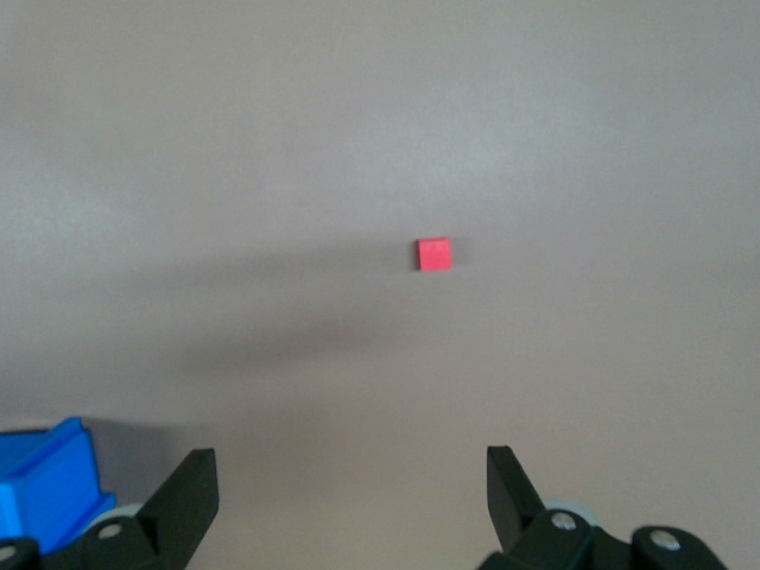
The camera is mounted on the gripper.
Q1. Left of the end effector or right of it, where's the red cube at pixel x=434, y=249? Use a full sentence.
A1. In the photo, the red cube at pixel x=434, y=249 is found to the right of the gripper.

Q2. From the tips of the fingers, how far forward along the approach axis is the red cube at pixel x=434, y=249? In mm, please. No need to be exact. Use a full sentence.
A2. In the pointing direction, the distance still to close between the jaws and the red cube at pixel x=434, y=249 is 398 millimeters.

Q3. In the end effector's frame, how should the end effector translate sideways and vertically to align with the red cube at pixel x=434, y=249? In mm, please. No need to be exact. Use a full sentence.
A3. The alignment correction needed for the red cube at pixel x=434, y=249 in the end effector's frame is 76 millimeters right and 58 millimeters up.

